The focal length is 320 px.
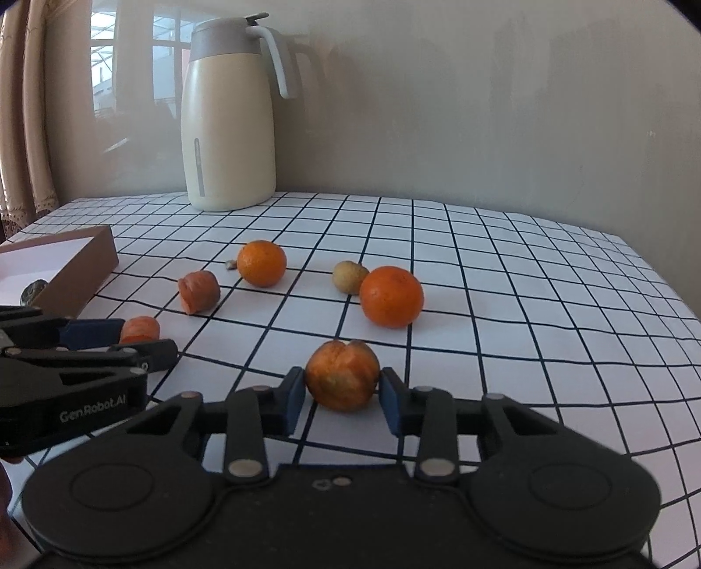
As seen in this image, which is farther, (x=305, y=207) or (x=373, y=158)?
(x=373, y=158)

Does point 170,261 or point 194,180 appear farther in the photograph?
point 194,180

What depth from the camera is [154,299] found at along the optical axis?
245mm

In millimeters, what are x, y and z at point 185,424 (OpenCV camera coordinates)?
(-39, 32, 71)

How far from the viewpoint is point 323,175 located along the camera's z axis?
1.574ft

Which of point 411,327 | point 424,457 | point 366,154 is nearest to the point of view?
point 424,457

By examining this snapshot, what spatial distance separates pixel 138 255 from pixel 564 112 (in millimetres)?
605

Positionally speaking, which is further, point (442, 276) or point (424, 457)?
point (442, 276)

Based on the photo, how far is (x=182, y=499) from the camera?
4.4 centimetres

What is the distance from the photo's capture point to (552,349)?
0.198 metres

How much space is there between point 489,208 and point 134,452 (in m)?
0.514

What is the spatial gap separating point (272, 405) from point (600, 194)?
568mm

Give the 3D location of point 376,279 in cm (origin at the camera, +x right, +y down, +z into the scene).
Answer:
(2.1, -1.2, 20.8)

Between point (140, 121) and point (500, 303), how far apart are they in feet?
2.155

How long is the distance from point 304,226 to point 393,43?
0.978 feet

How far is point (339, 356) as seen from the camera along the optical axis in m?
0.139

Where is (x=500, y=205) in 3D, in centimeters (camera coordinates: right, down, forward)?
(24.2, -14.3, 44.9)

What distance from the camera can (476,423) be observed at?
8.5 cm

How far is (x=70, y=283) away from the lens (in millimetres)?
208

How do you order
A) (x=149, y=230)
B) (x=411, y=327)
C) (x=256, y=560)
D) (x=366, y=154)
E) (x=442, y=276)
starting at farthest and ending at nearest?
(x=366, y=154) → (x=149, y=230) → (x=442, y=276) → (x=411, y=327) → (x=256, y=560)

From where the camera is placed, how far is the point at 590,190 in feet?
1.288

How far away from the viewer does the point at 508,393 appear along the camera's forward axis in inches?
6.66

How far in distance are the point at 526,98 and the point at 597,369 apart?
39.0 centimetres
